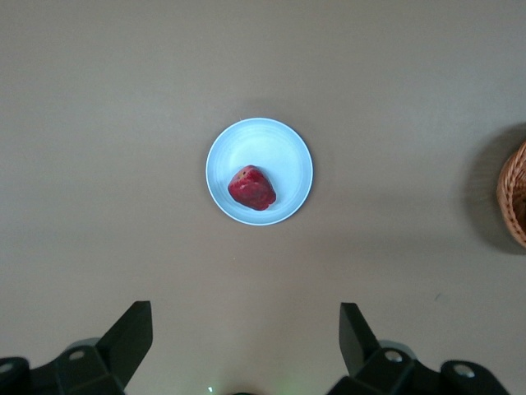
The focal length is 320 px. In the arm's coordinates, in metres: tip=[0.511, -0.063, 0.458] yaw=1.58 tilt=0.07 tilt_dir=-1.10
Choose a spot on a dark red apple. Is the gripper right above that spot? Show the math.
Dark red apple: at (251, 189)
Spot straight below the gripper: (274, 205)
Error right in the picture ≈ -0.039 m
Error up in the picture ≈ 0.035 m
Picture right, in the arm's axes = (cos(yaw), sin(yaw)) = (cos(1.58), sin(1.58)) = (-0.009, 1.000)
Picture up, in the arm's axes = (-sin(yaw), cos(yaw)) = (-1.000, -0.009)
Move = error right * picture right + error up * picture up = -0.039 * (-0.009, 1.000) + 0.035 * (-1.000, -0.009) = (-0.035, -0.039) m
New position = tip + move = (0.511, -0.063) + (-0.035, -0.039) = (0.476, -0.102) m
Length of the move = sqrt((-0.035)^2 + (-0.039)^2) = 0.052 m
Lined up (within 0.02 m)? 0.052 >= 0.02, so no
